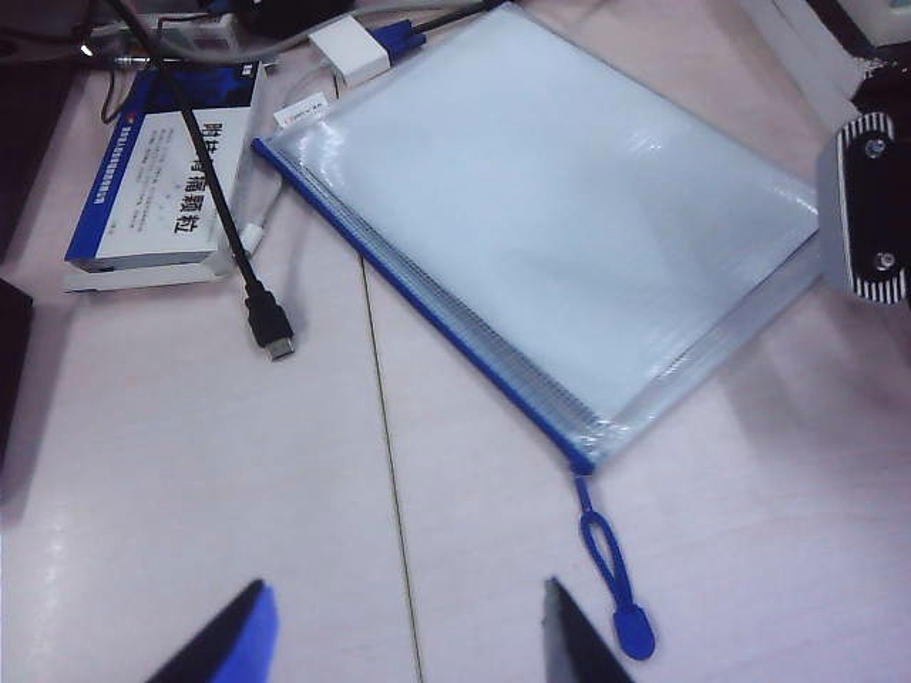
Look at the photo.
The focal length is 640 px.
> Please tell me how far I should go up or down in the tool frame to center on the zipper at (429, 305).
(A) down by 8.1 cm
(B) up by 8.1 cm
A
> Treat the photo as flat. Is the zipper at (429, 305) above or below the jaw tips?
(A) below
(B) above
B
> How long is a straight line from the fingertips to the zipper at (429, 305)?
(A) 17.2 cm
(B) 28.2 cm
B
